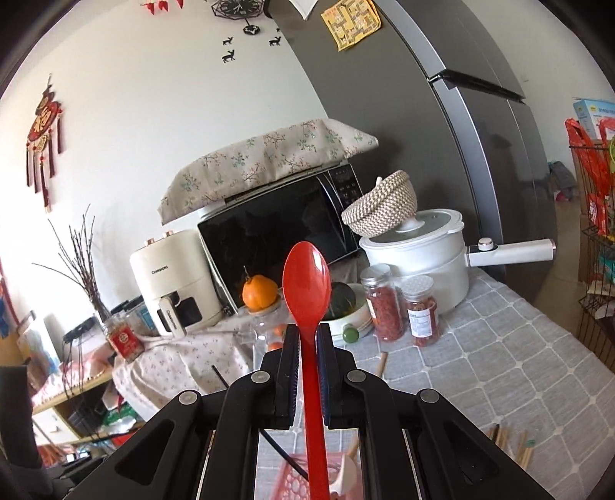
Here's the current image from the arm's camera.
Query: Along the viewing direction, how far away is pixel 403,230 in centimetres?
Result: Approximately 45.6 cm
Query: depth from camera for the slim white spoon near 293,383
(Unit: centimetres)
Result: There isn't a slim white spoon in this view.
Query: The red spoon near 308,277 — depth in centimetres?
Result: Approximately 13.3 cm
